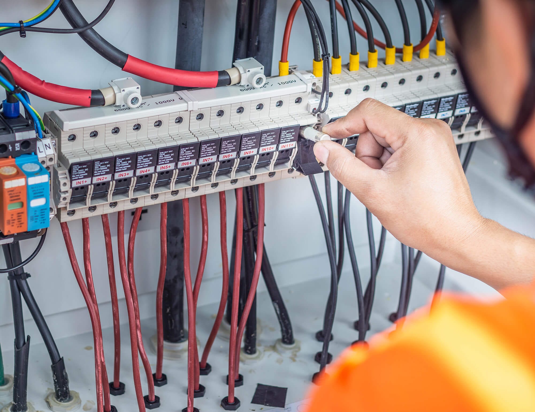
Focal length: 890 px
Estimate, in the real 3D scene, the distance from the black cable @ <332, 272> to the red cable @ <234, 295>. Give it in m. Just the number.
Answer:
0.103
